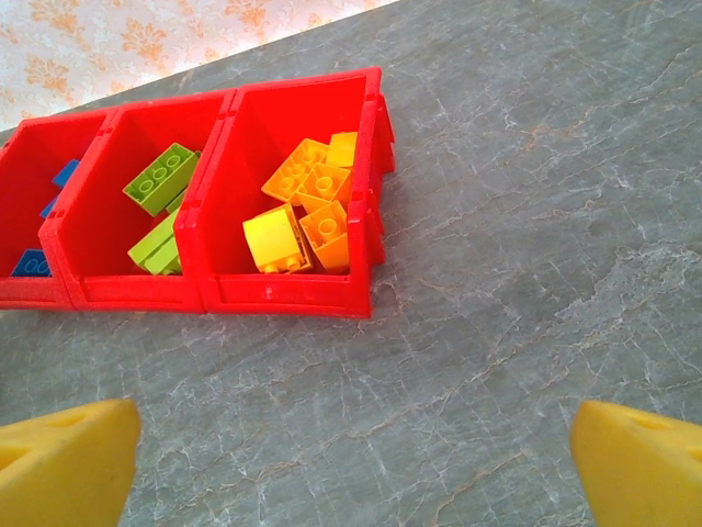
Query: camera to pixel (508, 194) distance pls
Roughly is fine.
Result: 33 cm
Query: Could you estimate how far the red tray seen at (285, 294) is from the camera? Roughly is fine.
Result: 28 cm
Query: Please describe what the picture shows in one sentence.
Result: Three joined red plastic bins holding blue, green and yellow-orange toy bricks rest on a grey veined surface, with two yellow gripper fingers visible at the lower edges.
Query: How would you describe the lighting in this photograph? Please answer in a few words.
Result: Bright and fairly even.
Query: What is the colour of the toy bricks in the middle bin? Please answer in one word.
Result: Green
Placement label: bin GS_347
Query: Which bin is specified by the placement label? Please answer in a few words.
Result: Bin GS_347
